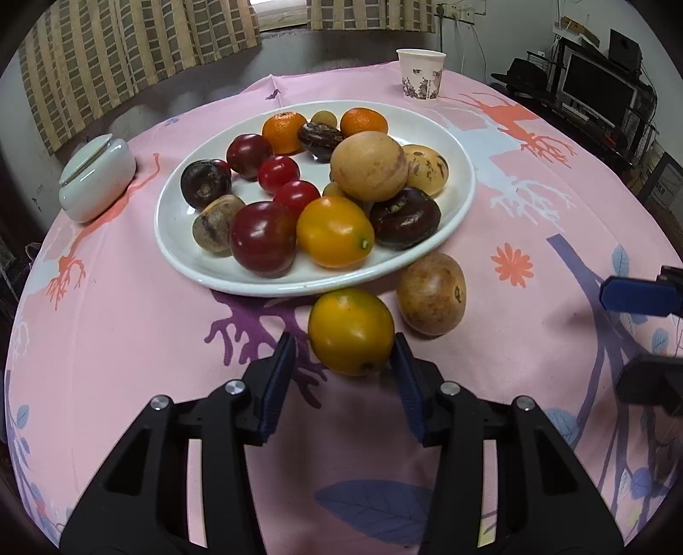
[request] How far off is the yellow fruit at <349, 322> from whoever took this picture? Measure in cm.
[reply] 10.0 centimetres.
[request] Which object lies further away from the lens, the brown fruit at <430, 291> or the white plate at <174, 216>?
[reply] The white plate.
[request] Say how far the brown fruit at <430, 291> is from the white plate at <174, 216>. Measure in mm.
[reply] 190 millimetres.
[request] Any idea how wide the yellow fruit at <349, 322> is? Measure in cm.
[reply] 3.6 centimetres.
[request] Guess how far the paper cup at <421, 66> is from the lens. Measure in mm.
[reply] 264 millimetres.
